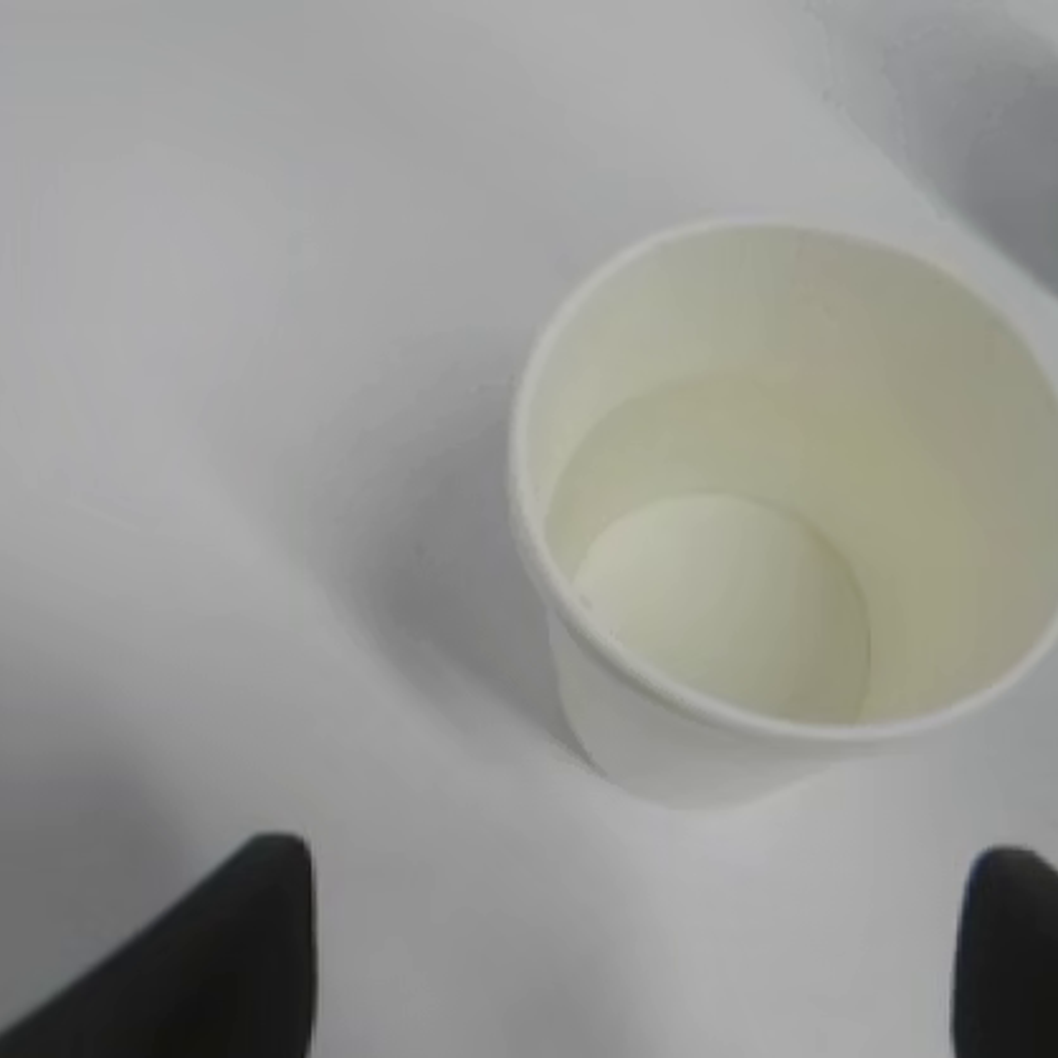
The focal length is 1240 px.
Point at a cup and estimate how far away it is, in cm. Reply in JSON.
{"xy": [798, 487], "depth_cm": 23.2}
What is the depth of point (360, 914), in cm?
20.7
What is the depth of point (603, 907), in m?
0.212
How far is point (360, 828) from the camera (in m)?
0.213
